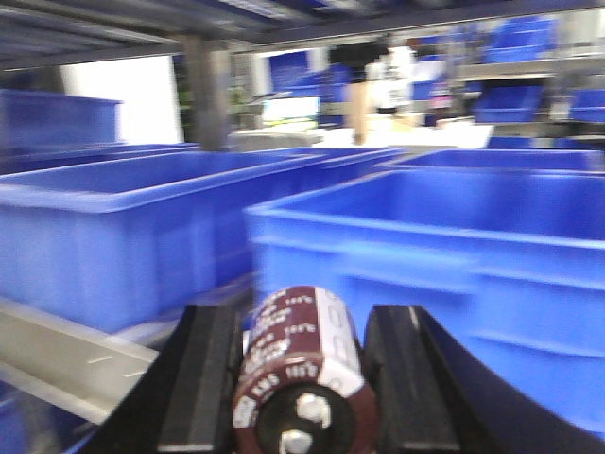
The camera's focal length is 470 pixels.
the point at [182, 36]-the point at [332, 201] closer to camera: point at [332, 201]
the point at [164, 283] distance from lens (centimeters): 55
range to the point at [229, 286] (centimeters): 64
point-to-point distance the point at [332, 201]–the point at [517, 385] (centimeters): 28
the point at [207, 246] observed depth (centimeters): 60
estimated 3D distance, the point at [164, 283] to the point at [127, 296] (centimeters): 5
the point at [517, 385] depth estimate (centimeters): 34
